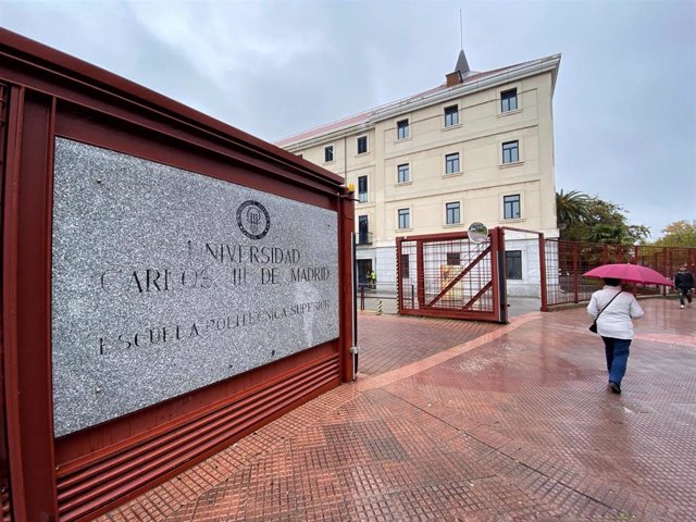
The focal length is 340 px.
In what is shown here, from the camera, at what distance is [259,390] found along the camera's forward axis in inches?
134

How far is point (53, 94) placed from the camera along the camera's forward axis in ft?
6.59

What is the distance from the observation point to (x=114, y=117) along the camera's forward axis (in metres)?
2.29

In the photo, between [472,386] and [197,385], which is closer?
[197,385]

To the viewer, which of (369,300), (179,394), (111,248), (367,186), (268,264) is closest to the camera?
(111,248)

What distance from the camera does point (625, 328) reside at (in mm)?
4336

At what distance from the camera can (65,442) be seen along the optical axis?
2100 millimetres

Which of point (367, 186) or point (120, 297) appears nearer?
point (120, 297)

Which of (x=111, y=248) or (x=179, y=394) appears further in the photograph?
(x=179, y=394)

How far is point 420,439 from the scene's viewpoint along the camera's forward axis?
3.19 meters

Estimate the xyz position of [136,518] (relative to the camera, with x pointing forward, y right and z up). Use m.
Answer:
(2.21, -1.39, -1.69)

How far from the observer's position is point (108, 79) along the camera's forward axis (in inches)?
88.0

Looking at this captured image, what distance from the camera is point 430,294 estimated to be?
419 inches

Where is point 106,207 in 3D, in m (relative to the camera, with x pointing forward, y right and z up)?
(2.25, -1.61, 0.36)

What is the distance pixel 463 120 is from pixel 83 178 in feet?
78.6

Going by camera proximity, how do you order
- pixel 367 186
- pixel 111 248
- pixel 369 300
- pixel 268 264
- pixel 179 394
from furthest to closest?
pixel 367 186, pixel 369 300, pixel 268 264, pixel 179 394, pixel 111 248

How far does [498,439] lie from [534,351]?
13.1ft

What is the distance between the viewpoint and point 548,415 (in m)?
3.70

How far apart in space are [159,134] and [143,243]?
33.3 inches

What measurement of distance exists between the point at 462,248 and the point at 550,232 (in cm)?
1245

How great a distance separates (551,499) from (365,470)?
4.38 ft

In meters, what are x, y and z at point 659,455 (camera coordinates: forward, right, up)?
(2.94, 2.72, -1.69)

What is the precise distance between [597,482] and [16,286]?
408 cm
